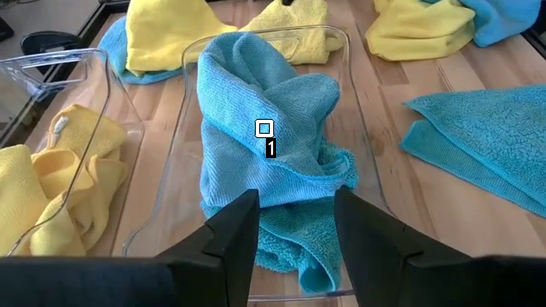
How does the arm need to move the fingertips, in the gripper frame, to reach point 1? Left: 0.018 m, then up: 0.002 m, then forward: 0.115 m
